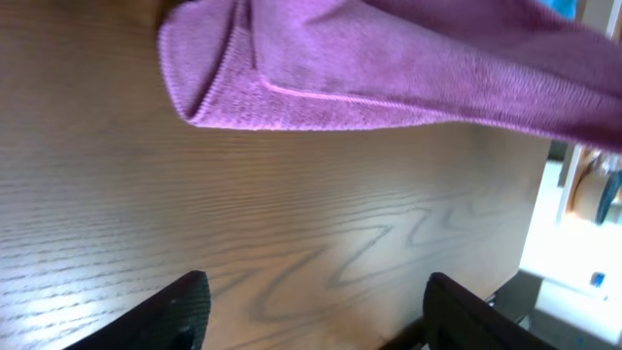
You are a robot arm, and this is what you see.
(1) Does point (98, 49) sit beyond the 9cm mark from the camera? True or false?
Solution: true
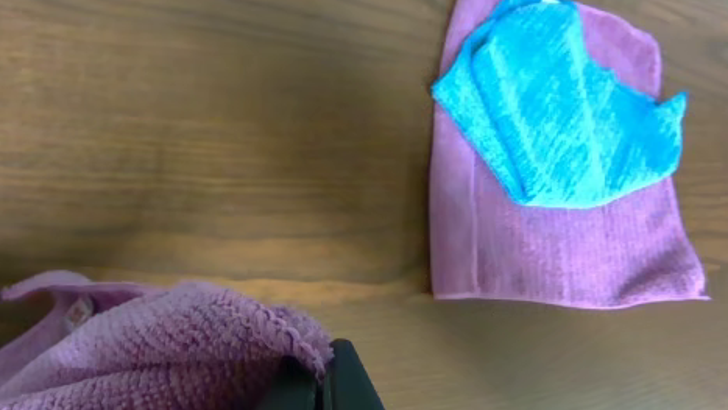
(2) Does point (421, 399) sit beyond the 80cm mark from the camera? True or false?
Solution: false
